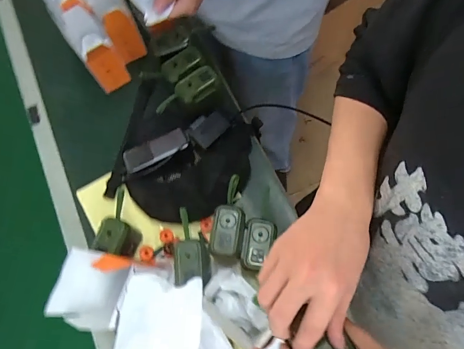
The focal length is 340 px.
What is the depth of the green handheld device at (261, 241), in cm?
56.9
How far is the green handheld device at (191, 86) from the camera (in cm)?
67.3
